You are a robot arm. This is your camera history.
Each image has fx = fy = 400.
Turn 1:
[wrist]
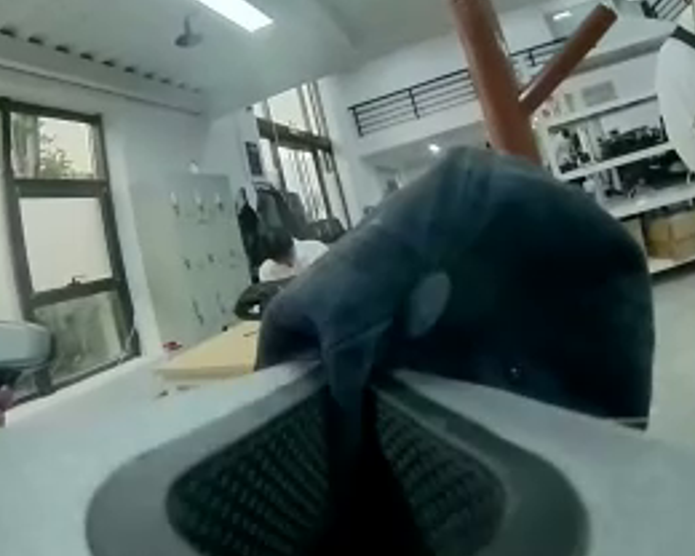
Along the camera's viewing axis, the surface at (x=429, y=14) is 3.25 meters out.
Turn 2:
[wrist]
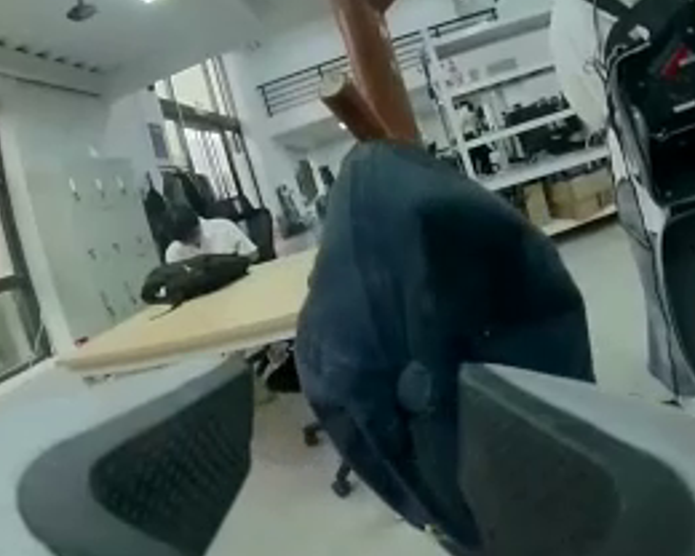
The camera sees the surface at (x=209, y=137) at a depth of 4.52 meters.
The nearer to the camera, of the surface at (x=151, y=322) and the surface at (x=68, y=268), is the surface at (x=151, y=322).
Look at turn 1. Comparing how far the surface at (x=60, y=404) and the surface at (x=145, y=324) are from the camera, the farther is the surface at (x=145, y=324).
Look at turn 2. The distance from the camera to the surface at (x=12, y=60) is 2.42 meters.
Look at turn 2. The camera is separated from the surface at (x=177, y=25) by 3.06 meters.
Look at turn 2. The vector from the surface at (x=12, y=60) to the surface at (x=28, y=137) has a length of 0.66 meters.
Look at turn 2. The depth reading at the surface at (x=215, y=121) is 4.49 meters.
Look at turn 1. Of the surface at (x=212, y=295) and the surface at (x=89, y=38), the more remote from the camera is the surface at (x=212, y=295).
